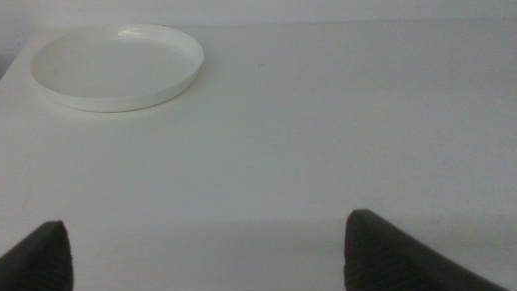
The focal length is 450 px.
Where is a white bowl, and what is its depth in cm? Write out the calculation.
Position in the image: (112, 68)
Endpoints: (32, 74), (201, 62)
Apparent span = √((201 − 32)² + (74 − 62)²) = 169 px
Actual span ≈ 18.0 cm
Depth = focal length × actual span ÷ apparent span = 450 × 18.0 ÷ 169 = 47.9 cm
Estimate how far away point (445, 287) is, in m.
0.078
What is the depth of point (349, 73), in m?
0.496
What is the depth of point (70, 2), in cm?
60.0
